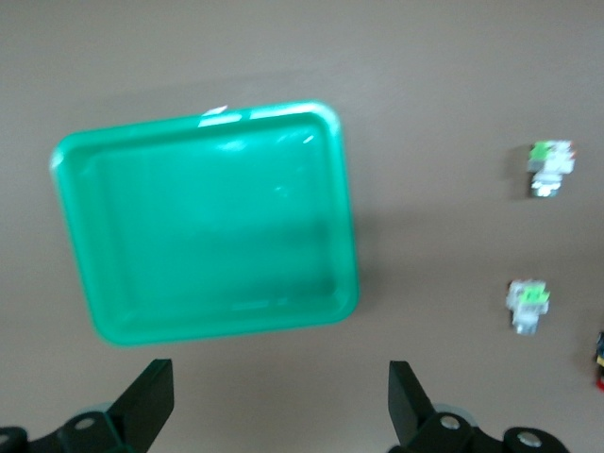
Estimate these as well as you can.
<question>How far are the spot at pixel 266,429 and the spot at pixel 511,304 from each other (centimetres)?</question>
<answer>around 38.2 centimetres</answer>
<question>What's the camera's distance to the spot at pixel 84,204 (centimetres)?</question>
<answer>around 43.3 centimetres</answer>
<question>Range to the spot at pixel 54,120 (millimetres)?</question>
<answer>around 436 millimetres</answer>
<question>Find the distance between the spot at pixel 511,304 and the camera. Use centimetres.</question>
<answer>around 46.9 centimetres</answer>
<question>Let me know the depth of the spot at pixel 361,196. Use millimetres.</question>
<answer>around 452 millimetres</answer>
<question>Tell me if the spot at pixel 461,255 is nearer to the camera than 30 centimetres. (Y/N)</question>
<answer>N</answer>
